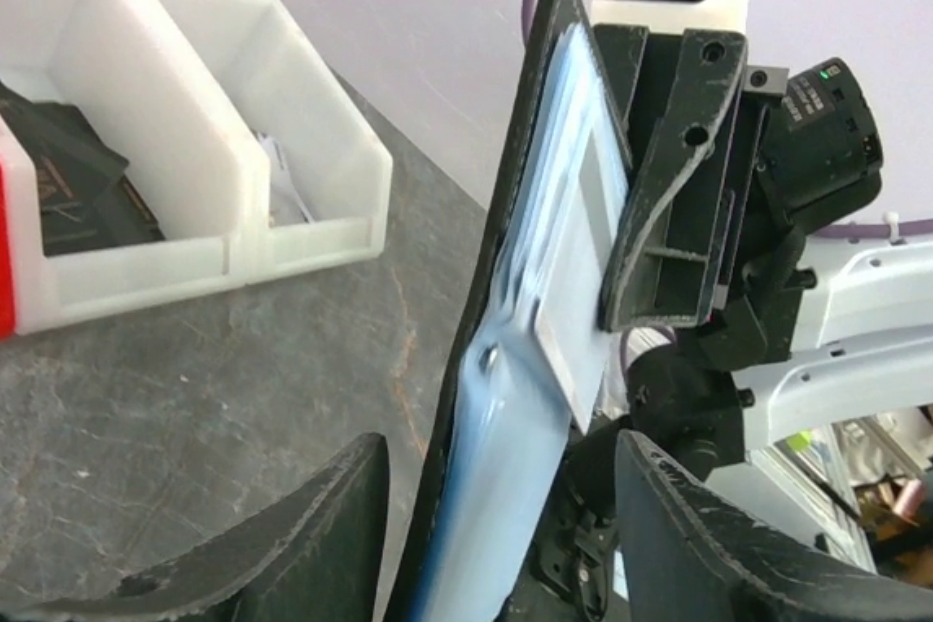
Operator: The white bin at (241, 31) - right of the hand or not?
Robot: No
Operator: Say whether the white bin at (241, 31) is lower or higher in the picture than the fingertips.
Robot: Higher
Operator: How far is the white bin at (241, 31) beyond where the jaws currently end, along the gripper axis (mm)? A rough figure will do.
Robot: 375 mm
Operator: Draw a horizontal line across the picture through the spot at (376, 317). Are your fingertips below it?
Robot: Yes
